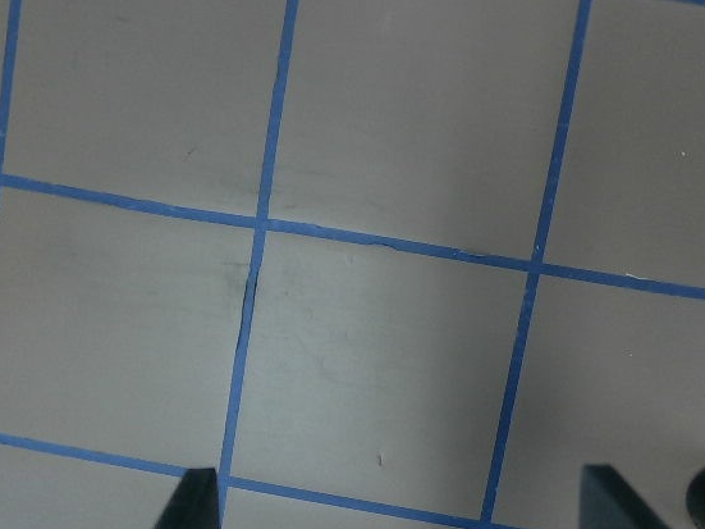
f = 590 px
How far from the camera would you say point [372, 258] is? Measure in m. Estimated at 0.51 m.
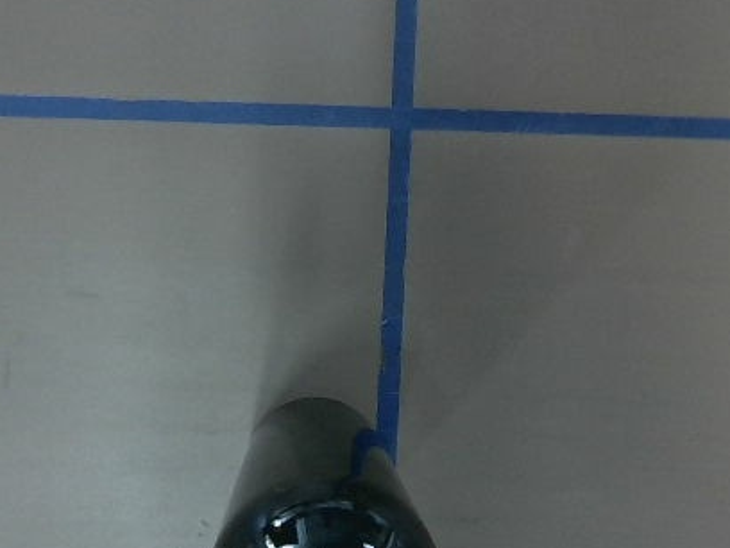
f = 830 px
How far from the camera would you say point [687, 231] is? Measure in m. Estimated at 0.40 m.
